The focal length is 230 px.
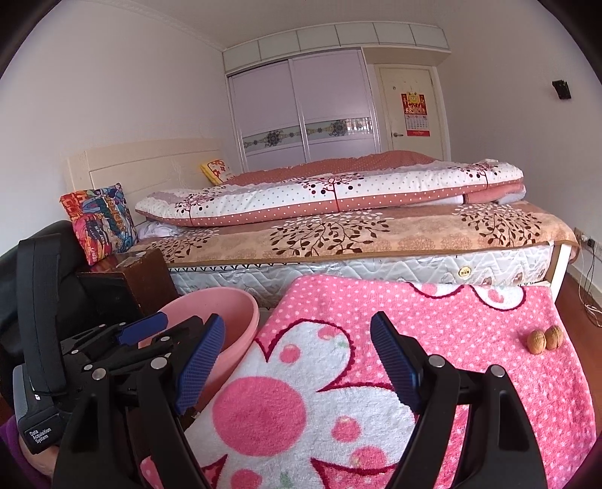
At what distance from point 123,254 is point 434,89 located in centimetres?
403.5

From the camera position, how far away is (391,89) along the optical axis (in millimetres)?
2526

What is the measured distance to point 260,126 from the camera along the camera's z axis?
2604 millimetres

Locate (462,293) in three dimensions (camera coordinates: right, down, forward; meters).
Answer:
(0.279, 0.065, 0.322)

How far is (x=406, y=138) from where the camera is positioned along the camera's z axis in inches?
110.86

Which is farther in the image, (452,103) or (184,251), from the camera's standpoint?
(452,103)

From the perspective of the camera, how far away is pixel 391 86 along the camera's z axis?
2505 millimetres

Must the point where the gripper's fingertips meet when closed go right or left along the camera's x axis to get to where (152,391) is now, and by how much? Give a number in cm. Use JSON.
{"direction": "left", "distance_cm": 5.1}

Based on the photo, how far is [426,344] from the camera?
0.870 feet

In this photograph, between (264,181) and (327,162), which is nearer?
(264,181)

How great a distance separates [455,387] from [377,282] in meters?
0.352

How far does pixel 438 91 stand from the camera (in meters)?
2.330

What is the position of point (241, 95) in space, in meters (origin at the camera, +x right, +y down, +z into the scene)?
(-0.752, -2.096, 2.439)

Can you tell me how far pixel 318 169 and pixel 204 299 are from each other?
1.430 meters

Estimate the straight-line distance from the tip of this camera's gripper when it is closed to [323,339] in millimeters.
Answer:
211

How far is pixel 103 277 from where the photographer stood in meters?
0.580

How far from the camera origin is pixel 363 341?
0.302 metres

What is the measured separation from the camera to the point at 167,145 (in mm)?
1415

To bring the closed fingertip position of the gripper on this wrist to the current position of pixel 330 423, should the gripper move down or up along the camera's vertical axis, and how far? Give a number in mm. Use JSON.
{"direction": "down", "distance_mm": 141}

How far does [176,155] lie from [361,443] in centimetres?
195.7

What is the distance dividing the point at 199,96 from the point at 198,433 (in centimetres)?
264.0

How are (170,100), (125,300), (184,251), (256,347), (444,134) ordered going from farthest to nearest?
(444,134)
(170,100)
(184,251)
(125,300)
(256,347)

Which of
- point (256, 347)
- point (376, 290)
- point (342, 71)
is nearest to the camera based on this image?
point (256, 347)

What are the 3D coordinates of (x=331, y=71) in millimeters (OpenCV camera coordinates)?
(391, -2224, 2134)

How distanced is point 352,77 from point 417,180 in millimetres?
2342

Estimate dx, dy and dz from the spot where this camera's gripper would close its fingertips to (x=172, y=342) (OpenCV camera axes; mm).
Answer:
(-91, 25, 10)
